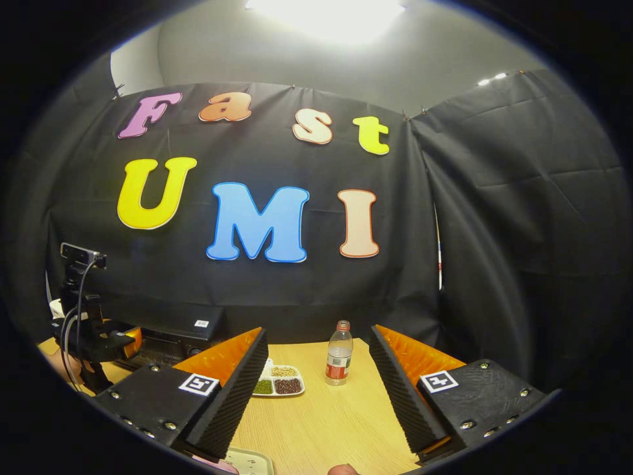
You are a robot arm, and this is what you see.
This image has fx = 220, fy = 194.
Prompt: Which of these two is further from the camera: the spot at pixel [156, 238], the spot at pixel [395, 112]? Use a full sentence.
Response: Looking at the spot at pixel [156, 238] and the spot at pixel [395, 112], the one further back is the spot at pixel [395, 112].

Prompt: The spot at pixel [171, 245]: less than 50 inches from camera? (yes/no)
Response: yes

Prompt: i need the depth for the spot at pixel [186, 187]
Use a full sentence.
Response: Seen from the camera, the spot at pixel [186, 187] lies at a depth of 23.6 inches.

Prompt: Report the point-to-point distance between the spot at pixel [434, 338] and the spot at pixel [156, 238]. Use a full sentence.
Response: The vector from the spot at pixel [434, 338] to the spot at pixel [156, 238] has a length of 47.5 inches.

